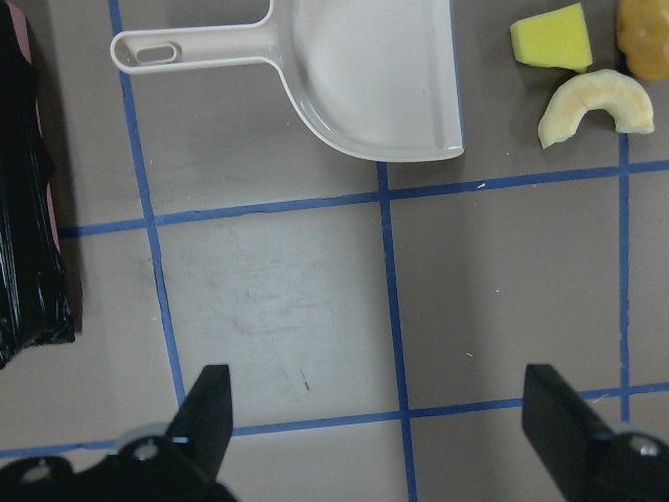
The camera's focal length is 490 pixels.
Counting only the direction the gripper points, the dustpan handle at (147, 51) is ahead of the jaw tips by 26 cm.
The TCP must translate sideways to align with the dustpan handle, by 17 cm left.
Measured in the wrist cam image, the dustpan handle's vertical distance from the end effector's aim line is 14 cm up.
